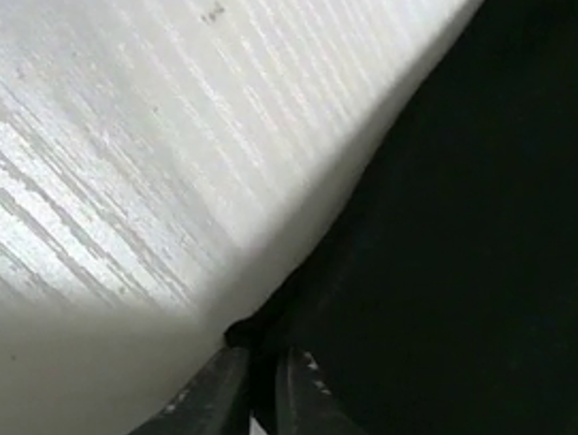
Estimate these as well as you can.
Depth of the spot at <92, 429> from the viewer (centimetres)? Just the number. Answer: 13.5
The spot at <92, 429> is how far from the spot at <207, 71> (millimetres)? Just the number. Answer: 62
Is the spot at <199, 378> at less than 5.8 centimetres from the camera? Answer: No
